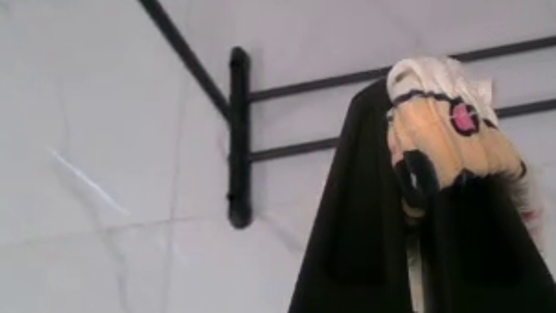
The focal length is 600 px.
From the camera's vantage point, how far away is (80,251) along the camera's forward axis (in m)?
1.197

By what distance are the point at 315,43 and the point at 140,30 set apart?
0.434 metres

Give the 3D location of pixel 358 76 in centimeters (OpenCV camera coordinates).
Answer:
(16.5, -16.2, 119.2)

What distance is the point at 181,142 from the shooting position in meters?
1.252

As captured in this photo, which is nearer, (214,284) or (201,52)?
(214,284)

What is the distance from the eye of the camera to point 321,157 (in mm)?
1136

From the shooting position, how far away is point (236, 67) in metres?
1.264

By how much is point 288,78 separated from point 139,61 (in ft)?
1.196

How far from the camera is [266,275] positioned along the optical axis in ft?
3.499

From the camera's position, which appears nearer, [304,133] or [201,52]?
[304,133]

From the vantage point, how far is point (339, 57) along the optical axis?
4.084 feet

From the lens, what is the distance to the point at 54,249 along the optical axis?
121.3 cm

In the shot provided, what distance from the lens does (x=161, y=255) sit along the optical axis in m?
1.144

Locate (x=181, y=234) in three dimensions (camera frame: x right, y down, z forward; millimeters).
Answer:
(-174, 144, 1153)

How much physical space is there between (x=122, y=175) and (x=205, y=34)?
37.2cm

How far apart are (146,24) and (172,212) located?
0.505 m

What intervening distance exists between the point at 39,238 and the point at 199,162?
0.343 meters

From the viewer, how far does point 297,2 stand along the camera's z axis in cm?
134.7

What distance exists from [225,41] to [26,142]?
1.582ft

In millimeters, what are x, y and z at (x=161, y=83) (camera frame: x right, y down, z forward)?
(-251, -162, 1342)
